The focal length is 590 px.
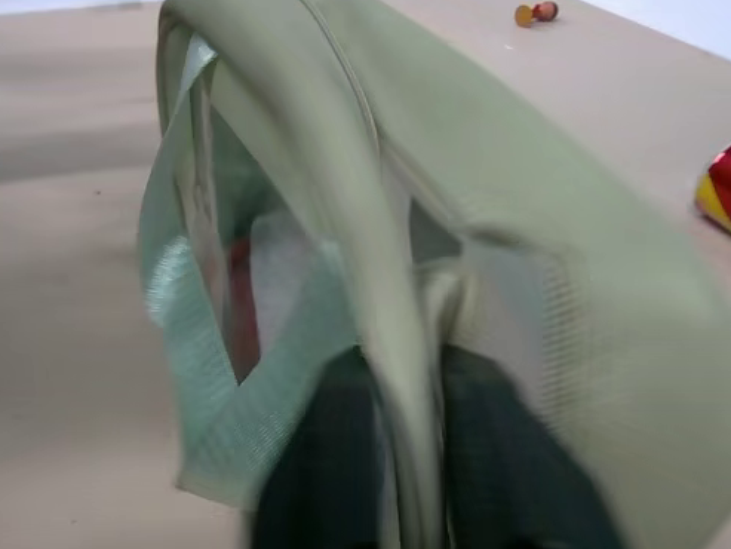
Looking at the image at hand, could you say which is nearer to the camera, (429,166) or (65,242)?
(429,166)

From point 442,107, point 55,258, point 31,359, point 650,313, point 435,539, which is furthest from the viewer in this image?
point 55,258

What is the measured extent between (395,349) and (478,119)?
6.5 cm

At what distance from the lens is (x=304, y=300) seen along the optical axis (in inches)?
4.54

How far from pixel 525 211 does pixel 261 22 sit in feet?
0.245

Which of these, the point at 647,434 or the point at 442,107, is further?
the point at 442,107

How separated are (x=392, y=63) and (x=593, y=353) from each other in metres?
0.086

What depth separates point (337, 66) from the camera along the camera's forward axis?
128 mm

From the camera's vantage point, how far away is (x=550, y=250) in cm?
9.6

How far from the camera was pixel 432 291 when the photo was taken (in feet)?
0.305

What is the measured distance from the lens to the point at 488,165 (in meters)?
0.114

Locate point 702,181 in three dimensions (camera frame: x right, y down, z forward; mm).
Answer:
(219, -60, 391)

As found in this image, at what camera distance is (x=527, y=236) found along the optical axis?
9.8 centimetres

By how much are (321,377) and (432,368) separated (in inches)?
0.64

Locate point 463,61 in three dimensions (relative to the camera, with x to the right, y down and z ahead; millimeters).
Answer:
(24, -52, 147)

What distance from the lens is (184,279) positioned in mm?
190

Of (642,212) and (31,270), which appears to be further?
(31,270)

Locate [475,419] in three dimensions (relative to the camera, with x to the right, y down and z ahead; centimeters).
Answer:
(1.4, 1.8, 7.3)

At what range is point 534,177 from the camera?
110 mm

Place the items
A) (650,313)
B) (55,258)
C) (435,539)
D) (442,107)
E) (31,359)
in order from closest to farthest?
(435,539), (650,313), (442,107), (31,359), (55,258)

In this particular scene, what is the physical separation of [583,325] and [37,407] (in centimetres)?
24.9

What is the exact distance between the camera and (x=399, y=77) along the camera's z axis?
0.139m

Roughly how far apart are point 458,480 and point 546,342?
3.2 centimetres
